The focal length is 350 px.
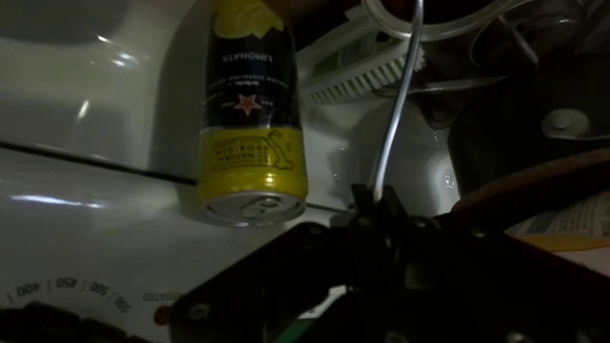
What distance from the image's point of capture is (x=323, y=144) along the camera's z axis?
358 mm

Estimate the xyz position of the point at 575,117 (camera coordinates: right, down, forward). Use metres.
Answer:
(0.170, -0.035, 0.223)

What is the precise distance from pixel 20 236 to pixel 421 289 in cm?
15.8

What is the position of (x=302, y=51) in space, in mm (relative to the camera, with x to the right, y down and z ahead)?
(-4, -89, 256)

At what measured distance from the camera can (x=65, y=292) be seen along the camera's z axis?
151 millimetres

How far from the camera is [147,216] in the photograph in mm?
177

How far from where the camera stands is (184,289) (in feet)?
0.604

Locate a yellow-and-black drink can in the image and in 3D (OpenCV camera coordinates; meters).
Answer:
(252, 105), at (-0.027, -0.033, 0.171)

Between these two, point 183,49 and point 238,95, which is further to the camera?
point 183,49

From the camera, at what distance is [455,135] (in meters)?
0.309

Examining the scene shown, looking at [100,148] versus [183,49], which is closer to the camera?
[100,148]

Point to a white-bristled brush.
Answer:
(362, 71)

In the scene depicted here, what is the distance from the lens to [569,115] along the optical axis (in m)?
0.225

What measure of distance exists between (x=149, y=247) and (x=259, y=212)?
0.057 m

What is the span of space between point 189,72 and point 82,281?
16.2 cm

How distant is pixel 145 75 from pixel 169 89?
0.060 ft

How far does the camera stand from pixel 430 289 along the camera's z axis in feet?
0.318

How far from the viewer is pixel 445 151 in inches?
17.80

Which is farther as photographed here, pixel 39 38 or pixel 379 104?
pixel 379 104
